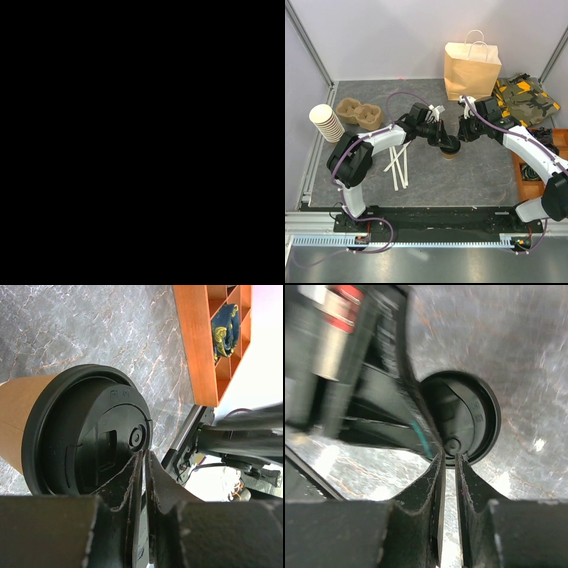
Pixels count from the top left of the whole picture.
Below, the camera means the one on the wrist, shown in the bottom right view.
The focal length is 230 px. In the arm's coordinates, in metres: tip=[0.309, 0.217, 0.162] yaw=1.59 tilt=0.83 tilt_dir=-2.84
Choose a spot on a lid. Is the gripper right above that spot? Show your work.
Lid: at (472, 417)
Going straight down, the gripper lands at: (450, 459)
Gap right in the picture ≈ 0.005 m
Gap up in the picture ≈ 0.025 m
Picture right, in the arm's axes = (cos(yaw), sin(yaw)) = (cos(1.59), sin(1.59)) = (-0.019, 1.000)
Picture up, in the arm's axes = (-sin(yaw), cos(yaw)) = (-1.000, -0.019)
Move = gap right × picture right + gap up × picture up = 0.005 × (-0.019, 1.000) + 0.025 × (-1.000, -0.019) = (-0.025, 0.005) m
New position = tip + move = (0.309, 0.217) + (-0.025, 0.005) = (0.284, 0.222) m
Distance to move = √((-0.025)² + 0.005²) = 0.025 m
Lined up (within 0.02 m)? 0.025 ≥ 0.02, so no
